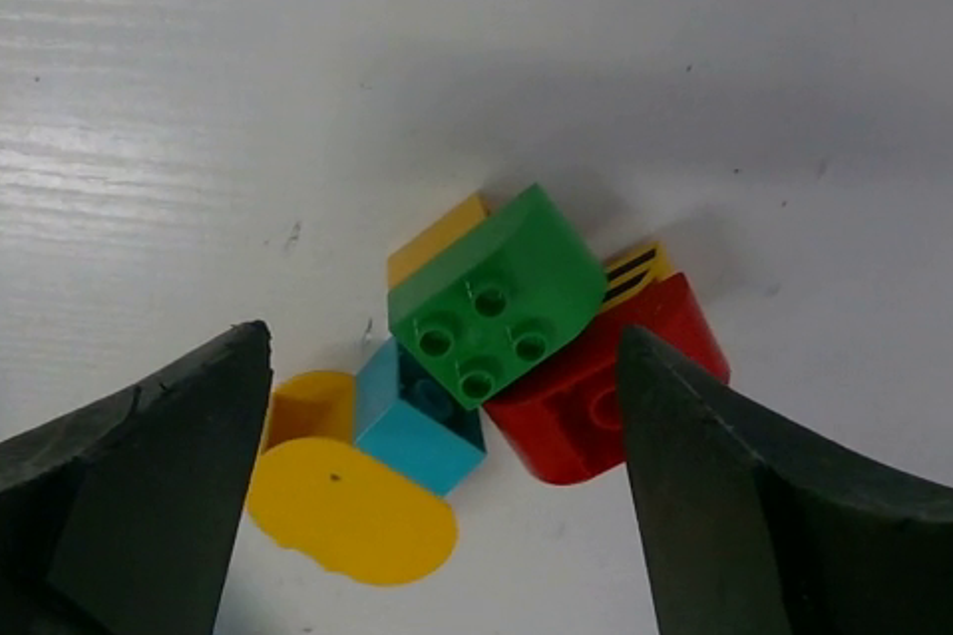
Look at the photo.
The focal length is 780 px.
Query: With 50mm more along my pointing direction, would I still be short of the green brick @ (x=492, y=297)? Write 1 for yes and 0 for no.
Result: 0
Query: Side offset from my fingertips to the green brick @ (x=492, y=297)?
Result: 11mm right.
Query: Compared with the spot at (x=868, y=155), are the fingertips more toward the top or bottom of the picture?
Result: Bottom.
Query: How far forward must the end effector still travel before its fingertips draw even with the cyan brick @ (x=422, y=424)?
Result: 13mm.
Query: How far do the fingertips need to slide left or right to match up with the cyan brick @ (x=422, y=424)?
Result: 6mm left.
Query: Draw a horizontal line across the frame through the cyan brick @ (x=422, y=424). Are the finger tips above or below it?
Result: Above.
